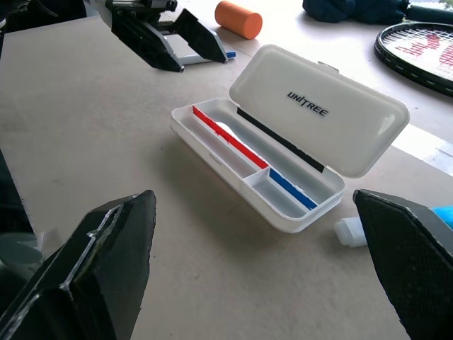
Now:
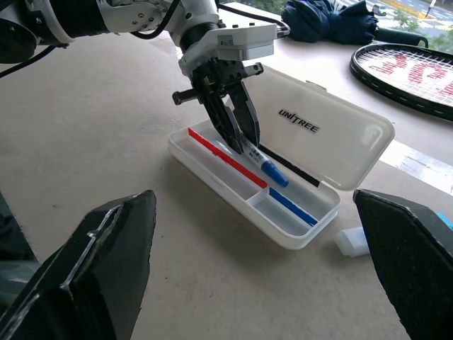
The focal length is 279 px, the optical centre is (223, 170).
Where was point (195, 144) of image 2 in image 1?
[199, 125]
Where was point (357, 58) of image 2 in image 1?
[383, 38]
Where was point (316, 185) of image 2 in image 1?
[320, 170]
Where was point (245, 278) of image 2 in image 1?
[234, 261]
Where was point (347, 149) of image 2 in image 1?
[355, 133]
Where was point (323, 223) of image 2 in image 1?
[323, 208]
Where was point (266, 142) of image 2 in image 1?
[271, 125]
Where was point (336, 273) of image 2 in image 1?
[332, 263]
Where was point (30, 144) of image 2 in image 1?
[38, 121]
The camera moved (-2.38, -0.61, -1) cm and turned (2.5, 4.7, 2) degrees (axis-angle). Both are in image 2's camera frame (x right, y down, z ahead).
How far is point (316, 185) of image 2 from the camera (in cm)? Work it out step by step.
Same point in image 1: (320, 170)
Lens distortion: small
With the camera's turn undone = (320, 170) rotated by (-2.5, -4.7, -2) degrees = (295, 179)
Parallax in x = 295 − 316 = -21 px
Pixels from centre = 295 − 223 = 72 px
Depth = (focal length × move right − pixels from centre × move ahead) ÷ parallax = (279 × (-2.38) − 72 × (-1)) ÷ (-21) = (-664.02 − (-72)) ÷ (-21) = -592.02 ÷ (-21) = 28.2 cm
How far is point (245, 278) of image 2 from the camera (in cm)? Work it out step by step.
Same point in image 1: (234, 261)
Lens distortion: small
With the camera's turn undone = (234, 261) rotated by (-2.5, -4.7, -2) degrees = (215, 275)
Parallax in x = 215 − 245 = -30 px
Pixels from centre = 215 − 223 = -8 px
Depth = (focal length × move right − pixels from centre × move ahead) ÷ parallax = (279 × (-2.38) − (-8) × (-1)) ÷ (-30) = (-664.02 − 8) ÷ (-30) = -672.02 ÷ (-30) = 22.4 cm
